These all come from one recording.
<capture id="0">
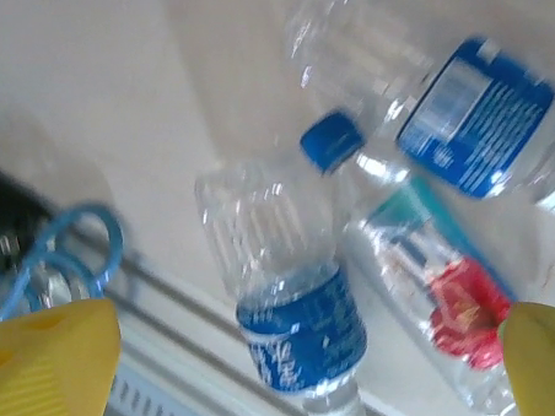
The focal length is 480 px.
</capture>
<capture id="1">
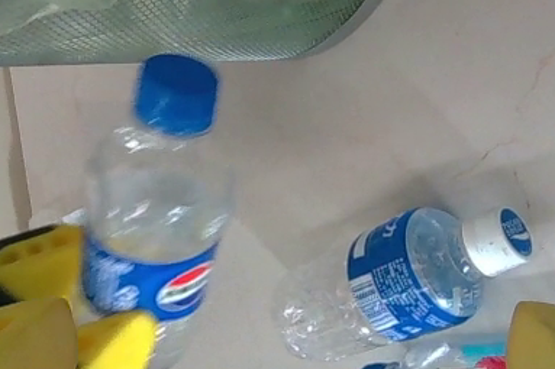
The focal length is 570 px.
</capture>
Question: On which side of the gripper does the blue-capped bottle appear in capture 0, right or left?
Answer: Right

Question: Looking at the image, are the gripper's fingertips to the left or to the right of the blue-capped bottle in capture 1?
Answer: Right

